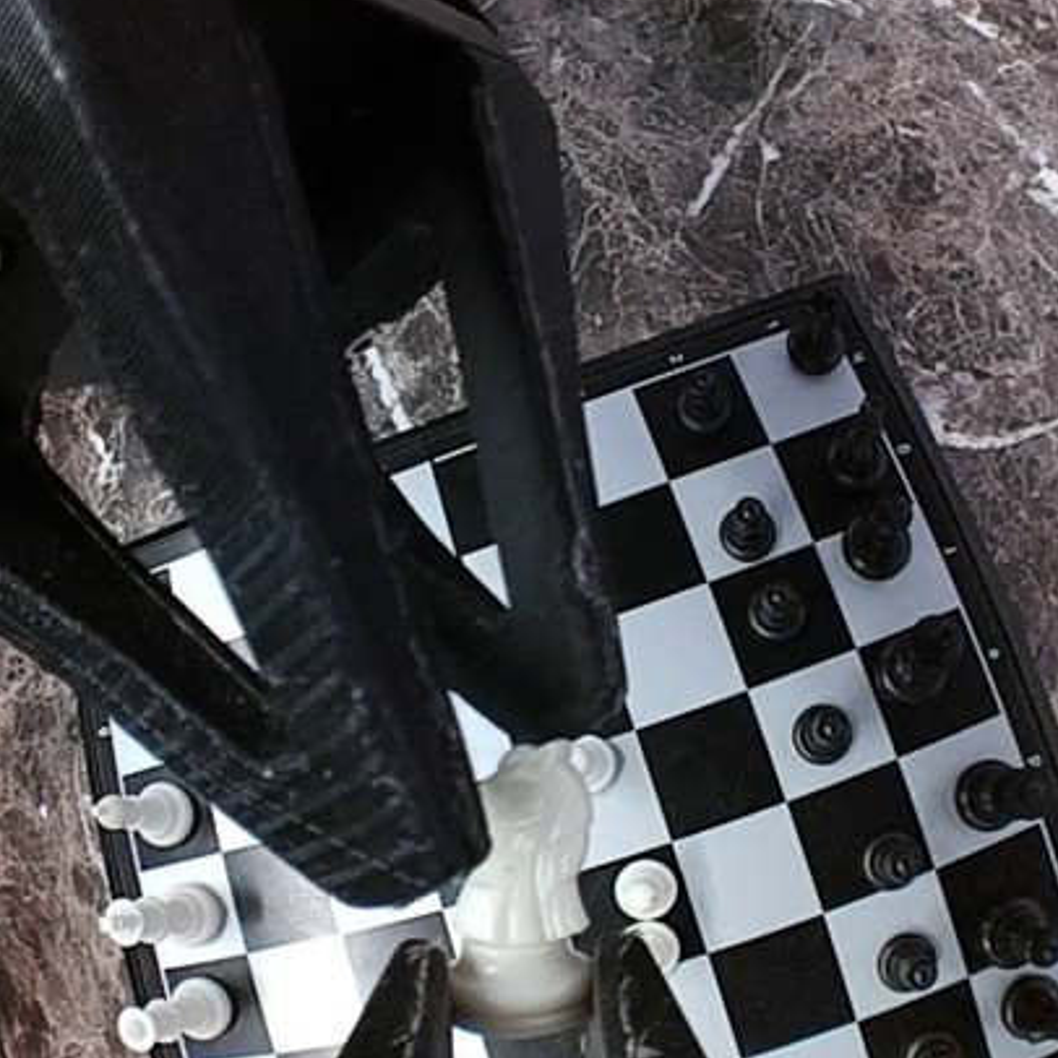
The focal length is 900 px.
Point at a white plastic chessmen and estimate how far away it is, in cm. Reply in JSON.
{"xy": [188, 913], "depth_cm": 23.1}
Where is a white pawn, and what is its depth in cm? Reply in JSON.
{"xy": [194, 1015], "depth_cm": 21.9}
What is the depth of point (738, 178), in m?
0.298
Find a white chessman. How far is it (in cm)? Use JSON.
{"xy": [519, 970], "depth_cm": 8.3}
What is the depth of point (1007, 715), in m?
0.210
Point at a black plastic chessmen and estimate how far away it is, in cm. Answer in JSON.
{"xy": [751, 527], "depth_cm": 23.1}
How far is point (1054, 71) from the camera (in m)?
0.285
